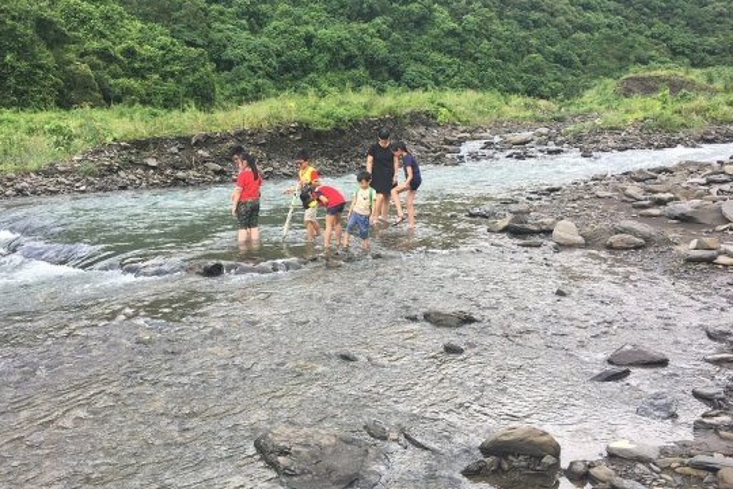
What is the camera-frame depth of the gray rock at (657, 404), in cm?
564.8
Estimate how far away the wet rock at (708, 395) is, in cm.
576.6
